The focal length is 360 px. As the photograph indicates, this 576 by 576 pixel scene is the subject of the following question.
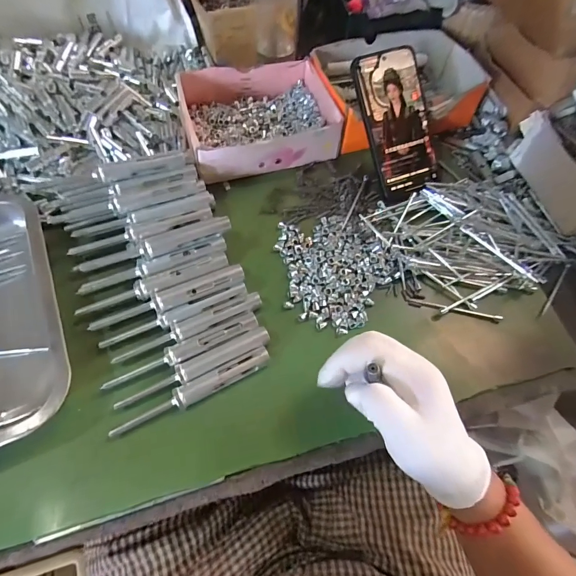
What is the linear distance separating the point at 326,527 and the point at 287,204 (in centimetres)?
38.5

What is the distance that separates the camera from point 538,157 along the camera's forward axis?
401 mm

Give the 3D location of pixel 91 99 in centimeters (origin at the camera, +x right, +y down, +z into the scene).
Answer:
(-24.7, -23.7, 44.8)

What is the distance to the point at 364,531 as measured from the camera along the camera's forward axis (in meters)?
0.400

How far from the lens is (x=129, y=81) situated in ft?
1.557

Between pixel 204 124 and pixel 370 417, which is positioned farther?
pixel 204 124

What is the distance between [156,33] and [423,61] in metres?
0.403

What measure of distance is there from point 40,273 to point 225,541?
34.5 centimetres

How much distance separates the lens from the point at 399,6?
18.01 inches

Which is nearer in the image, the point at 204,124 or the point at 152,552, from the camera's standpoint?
the point at 152,552

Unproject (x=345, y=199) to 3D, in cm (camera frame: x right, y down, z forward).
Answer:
(6.7, -10.3, 41.8)

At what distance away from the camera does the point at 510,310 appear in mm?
368

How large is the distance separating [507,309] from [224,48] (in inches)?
19.40

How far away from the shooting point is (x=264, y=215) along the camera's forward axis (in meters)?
0.413

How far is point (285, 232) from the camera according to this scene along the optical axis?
0.401 metres

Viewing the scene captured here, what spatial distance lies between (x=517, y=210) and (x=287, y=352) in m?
0.305

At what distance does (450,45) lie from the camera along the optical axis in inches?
18.78

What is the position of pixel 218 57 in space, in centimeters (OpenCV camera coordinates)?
(-9.8, -32.5, 50.5)

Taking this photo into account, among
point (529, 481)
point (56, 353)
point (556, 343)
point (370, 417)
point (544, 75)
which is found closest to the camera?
point (370, 417)

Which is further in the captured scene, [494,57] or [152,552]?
[494,57]

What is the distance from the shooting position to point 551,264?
15.11 inches

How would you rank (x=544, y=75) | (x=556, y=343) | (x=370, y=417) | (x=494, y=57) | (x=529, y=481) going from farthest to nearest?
(x=529, y=481), (x=494, y=57), (x=544, y=75), (x=556, y=343), (x=370, y=417)

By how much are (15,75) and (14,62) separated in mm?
21
